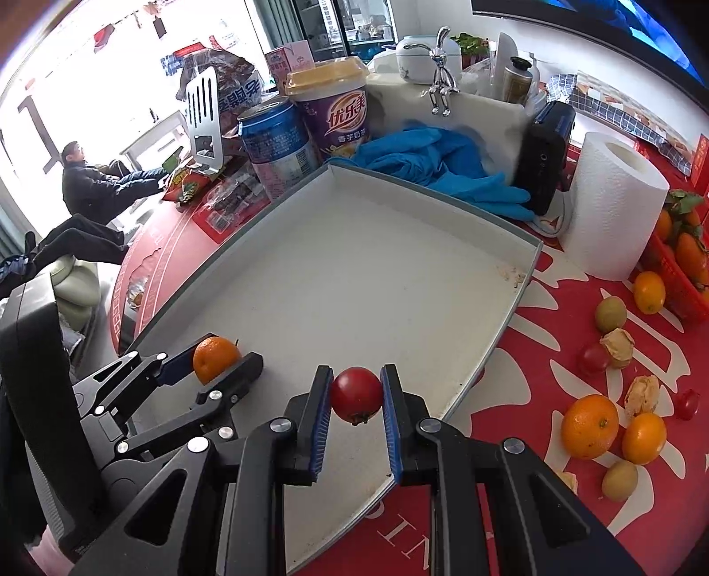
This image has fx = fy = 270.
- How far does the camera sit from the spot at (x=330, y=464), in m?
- 0.135 metres
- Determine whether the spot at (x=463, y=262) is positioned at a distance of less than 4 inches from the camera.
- No
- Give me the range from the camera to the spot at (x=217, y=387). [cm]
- 13.1 centimetres
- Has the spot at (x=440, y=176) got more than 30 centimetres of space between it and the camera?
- No
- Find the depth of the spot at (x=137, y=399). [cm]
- 12.3 centimetres
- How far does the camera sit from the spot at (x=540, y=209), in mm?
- 194 millimetres
